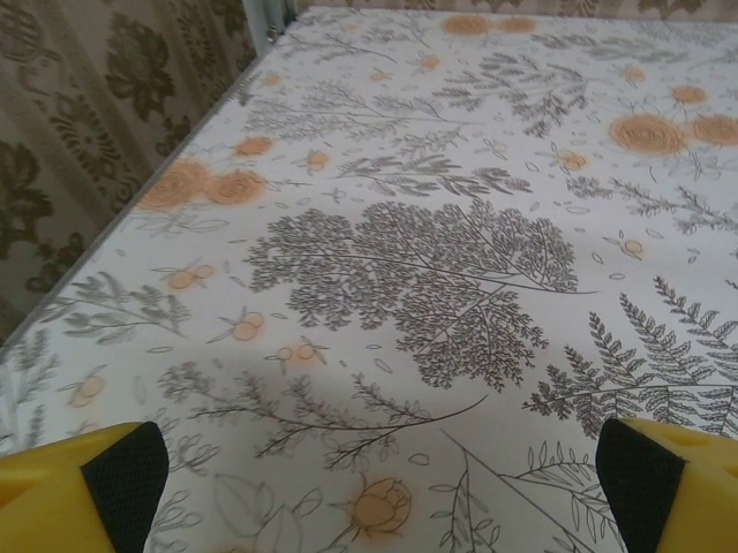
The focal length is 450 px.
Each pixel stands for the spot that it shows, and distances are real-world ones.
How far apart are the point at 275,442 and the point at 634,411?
0.437ft

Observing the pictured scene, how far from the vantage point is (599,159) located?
25.1 cm

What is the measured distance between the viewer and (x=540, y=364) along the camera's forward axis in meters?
0.178

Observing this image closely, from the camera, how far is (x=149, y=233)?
242mm

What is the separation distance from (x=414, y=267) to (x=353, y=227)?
1.63 inches

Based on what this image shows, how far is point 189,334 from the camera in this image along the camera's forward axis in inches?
7.86

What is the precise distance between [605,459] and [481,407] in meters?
0.080

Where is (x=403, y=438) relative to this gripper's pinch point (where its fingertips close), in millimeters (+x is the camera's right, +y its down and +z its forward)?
(9, 25, 70)

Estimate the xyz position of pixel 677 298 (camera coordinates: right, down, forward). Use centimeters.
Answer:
(13.1, 0.9, 19.1)

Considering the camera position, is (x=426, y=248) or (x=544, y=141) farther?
(x=544, y=141)

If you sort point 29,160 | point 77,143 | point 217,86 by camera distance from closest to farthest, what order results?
point 29,160, point 77,143, point 217,86

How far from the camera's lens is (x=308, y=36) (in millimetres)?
376

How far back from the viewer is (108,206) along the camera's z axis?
0.319m

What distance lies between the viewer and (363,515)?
149 mm

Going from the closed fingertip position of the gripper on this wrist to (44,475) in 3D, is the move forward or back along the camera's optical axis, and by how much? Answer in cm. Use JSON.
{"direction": "back", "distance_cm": 2.5}

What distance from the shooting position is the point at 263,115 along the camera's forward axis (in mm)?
305

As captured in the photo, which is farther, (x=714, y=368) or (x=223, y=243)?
(x=223, y=243)

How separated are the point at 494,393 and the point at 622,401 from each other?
4.7 cm

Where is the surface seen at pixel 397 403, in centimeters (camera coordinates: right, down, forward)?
(0.9, 4.9, 17.2)

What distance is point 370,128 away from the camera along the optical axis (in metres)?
0.286

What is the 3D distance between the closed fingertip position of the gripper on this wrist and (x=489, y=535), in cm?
7.8

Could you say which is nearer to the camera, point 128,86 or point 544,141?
point 544,141

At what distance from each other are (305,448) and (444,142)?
19.2cm

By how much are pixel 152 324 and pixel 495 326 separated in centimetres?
15.3

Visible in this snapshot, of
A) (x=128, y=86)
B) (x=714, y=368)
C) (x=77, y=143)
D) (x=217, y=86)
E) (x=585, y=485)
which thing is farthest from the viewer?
(x=217, y=86)

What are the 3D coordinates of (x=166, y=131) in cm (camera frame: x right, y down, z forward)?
(-16.6, -11.7, 36.0)

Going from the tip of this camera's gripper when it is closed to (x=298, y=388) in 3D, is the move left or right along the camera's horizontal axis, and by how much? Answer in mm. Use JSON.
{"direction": "left", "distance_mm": 32}
